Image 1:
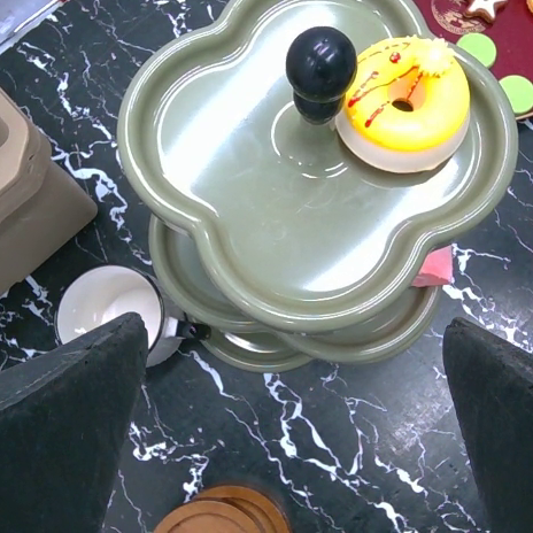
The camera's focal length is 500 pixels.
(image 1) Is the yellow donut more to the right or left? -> right
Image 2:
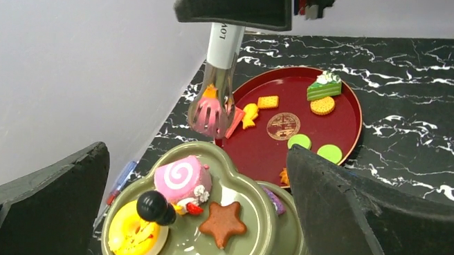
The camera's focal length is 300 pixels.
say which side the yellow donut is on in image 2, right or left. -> left
